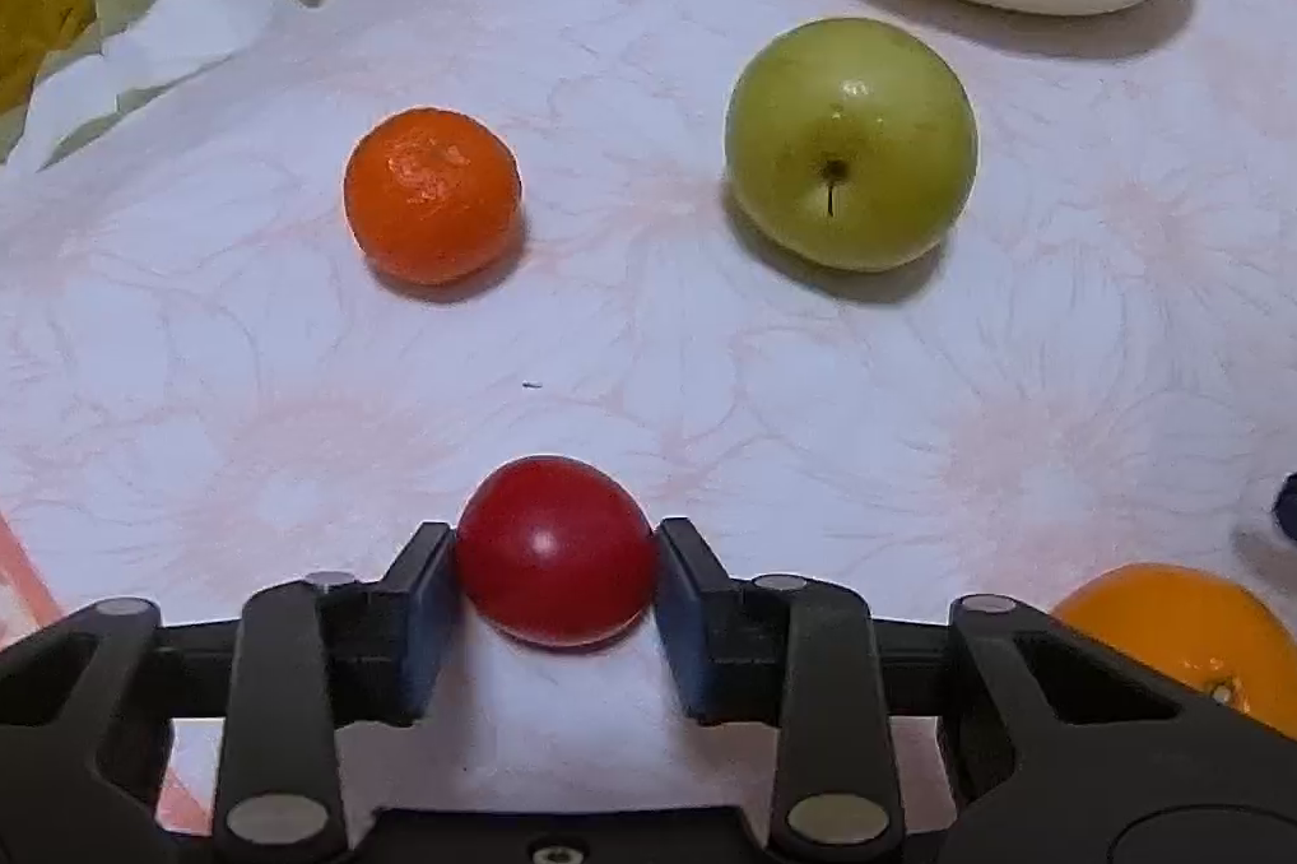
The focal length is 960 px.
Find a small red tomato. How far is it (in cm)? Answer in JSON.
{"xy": [554, 543], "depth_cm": 14.2}
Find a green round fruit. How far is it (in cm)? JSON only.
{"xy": [851, 122], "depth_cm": 17.4}
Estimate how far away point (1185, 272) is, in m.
0.210
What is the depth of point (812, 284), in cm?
20.4
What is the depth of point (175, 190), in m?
0.217
